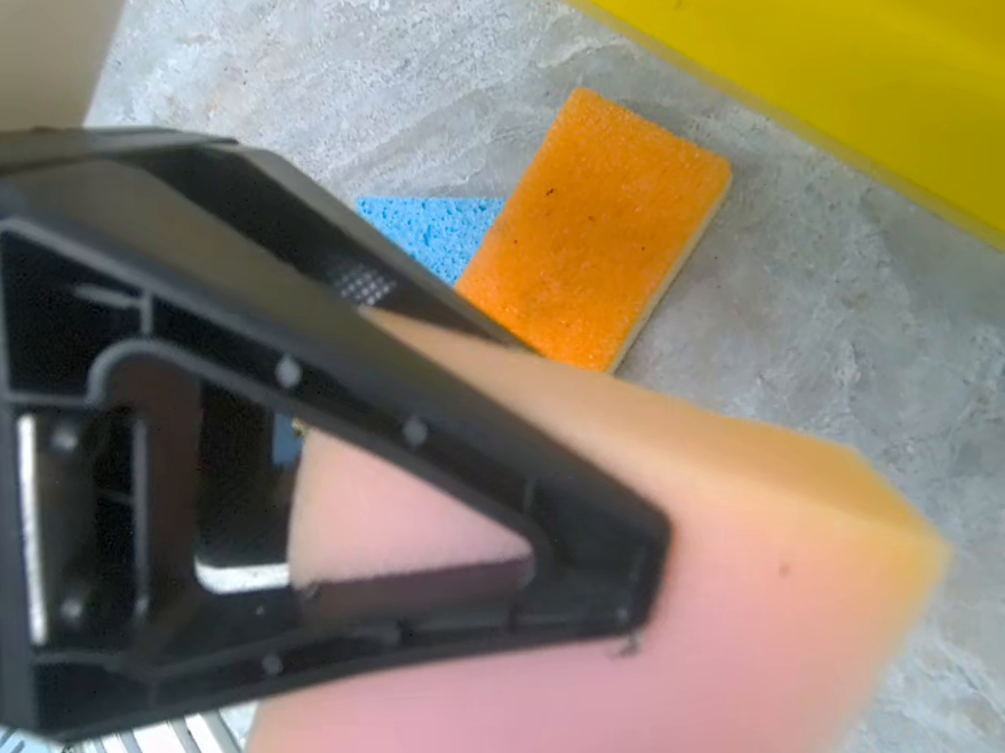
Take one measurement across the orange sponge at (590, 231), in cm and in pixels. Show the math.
Actual size ~ 6.9 cm
Opposite edges: (517, 187), (671, 279)
Size in the image = sqrt((671 - 517)**2 + (279 - 187)**2) = 179 px
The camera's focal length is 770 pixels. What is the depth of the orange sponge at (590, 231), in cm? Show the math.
Distance = focal length * actual size / size in the image = 770 * 6.9 / 179 = 29.7 cm
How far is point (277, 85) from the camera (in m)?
0.411
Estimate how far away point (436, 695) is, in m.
0.099
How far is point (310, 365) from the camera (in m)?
0.082
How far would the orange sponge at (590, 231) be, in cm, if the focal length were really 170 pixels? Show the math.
Distance = focal length * actual size / size in the image = 170 * 6.9 / 179 = 6.6 cm
